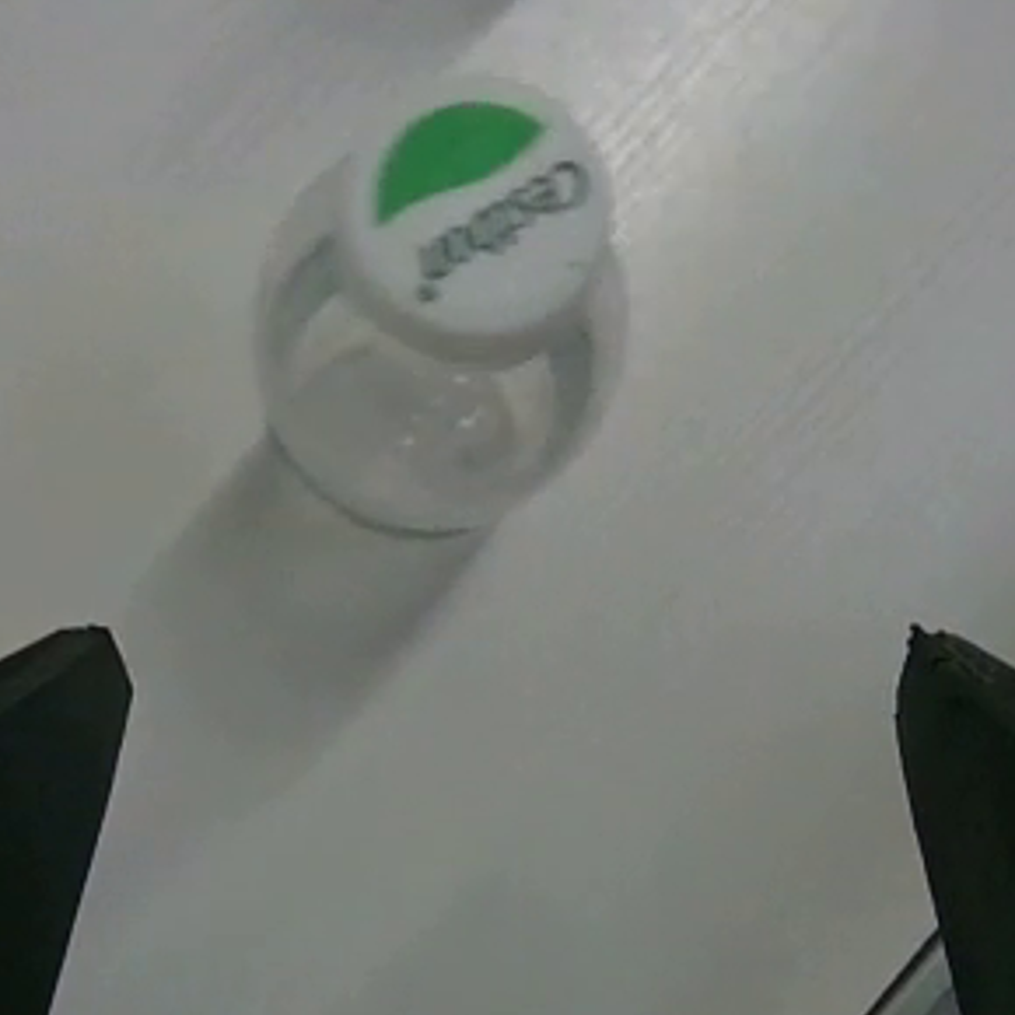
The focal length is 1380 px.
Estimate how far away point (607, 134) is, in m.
0.389
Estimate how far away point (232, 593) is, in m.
0.370
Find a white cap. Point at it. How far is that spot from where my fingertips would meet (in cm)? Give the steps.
Where the fingertips would meet: pixel (497, 673), depth ≈ 14.9 cm
White cap: pixel (470, 222), depth ≈ 15.5 cm
Ahead = object depth - fingertip depth = 15.5 - 14.9 = 0.6 cm
Right of the fingertips ≈ -0.3 cm
Down from the fingertips ≈ -5.0 cm
Straight-line distance = sqrt(ahead^2 + right^2 + down^2) = sqrt(0.6^2 + (-0.3)^2 + (-5.0)^2) = 5.0 cm
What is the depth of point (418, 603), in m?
0.376
